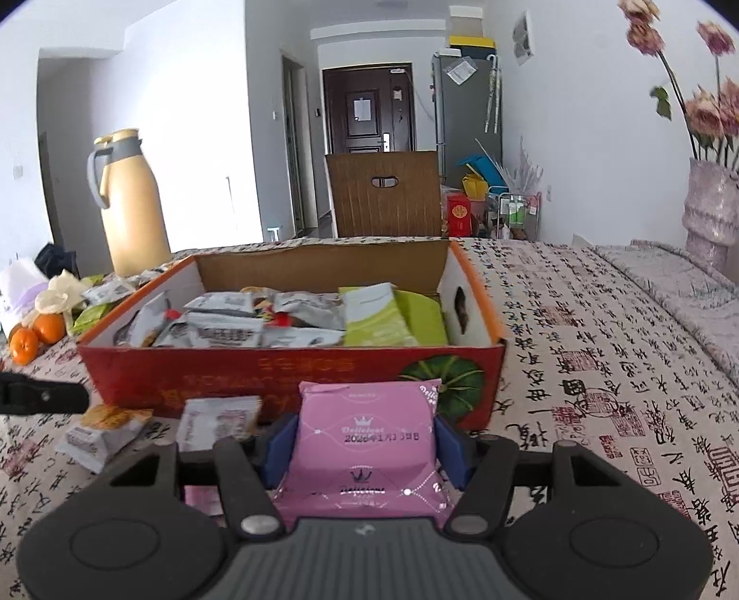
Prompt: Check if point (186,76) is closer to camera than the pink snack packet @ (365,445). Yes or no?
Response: No.

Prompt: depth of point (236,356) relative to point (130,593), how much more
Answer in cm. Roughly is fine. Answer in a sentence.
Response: Taking point (130,593) as the reference, point (236,356) is farther away by 18 centimeters.

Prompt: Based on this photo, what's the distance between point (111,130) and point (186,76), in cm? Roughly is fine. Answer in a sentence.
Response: The Euclidean distance from point (111,130) to point (186,76) measures 102 centimeters.

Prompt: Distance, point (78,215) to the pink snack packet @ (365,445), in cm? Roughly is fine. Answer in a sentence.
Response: Measured point to point, point (78,215) and the pink snack packet @ (365,445) are 440 centimeters apart.

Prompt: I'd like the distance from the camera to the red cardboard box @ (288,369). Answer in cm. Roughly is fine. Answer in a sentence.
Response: The distance between the lens and the red cardboard box @ (288,369) is 21 centimeters.

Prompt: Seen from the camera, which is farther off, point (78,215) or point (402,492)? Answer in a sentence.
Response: Measured from the camera, the farther of point (78,215) and point (402,492) is point (78,215).

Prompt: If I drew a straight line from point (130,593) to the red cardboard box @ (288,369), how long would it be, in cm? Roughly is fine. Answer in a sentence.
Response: The distance from point (130,593) to the red cardboard box @ (288,369) is 18 centimeters.

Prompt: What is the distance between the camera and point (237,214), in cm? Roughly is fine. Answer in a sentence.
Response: The picture puts point (237,214) at a depth of 275 centimeters.

